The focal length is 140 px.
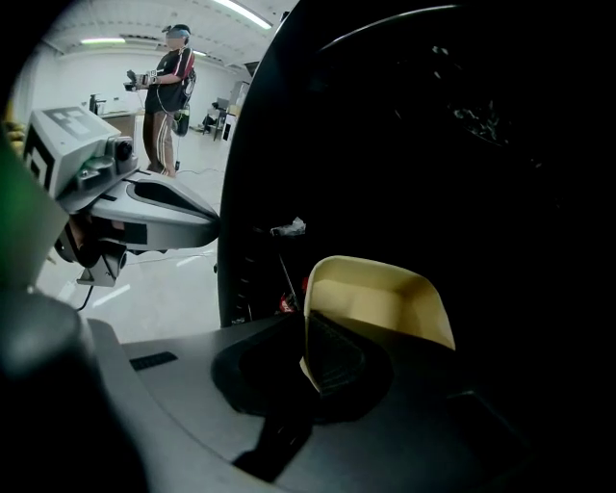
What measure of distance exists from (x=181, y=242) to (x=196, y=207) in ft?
0.12

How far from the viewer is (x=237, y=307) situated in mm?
358

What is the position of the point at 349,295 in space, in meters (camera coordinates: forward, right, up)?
(0.136, 0.041, -0.050)

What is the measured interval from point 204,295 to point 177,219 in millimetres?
804

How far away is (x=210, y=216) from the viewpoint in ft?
0.39

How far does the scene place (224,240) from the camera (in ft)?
0.66

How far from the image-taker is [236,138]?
0.387 ft

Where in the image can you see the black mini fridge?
(433,145)

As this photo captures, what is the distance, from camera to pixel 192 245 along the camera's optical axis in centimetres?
10.3

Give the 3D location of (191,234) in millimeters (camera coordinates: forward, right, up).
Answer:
(99, -95, 8)

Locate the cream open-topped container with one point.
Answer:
[380, 303]

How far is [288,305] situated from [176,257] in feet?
2.98

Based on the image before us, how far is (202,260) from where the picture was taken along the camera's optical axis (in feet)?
2.65

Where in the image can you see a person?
[171, 97]

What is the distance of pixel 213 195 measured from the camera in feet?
4.42

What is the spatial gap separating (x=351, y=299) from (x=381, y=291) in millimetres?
34

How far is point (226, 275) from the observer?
0.26m
